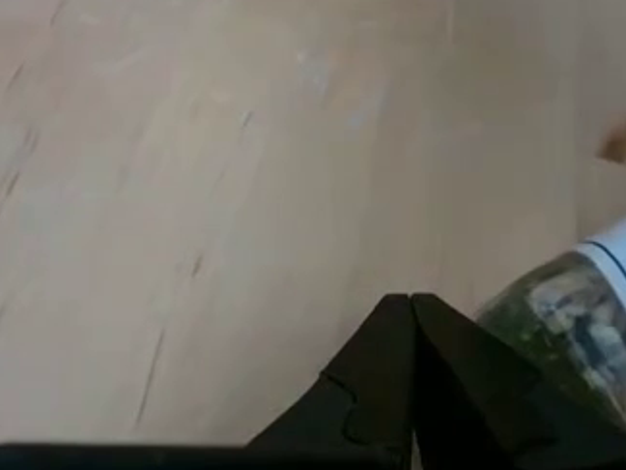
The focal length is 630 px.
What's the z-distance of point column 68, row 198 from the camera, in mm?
111
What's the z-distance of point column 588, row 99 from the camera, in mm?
146
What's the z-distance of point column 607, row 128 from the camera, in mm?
143
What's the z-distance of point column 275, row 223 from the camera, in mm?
117
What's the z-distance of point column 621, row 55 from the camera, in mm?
154
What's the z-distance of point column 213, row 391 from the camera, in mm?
102
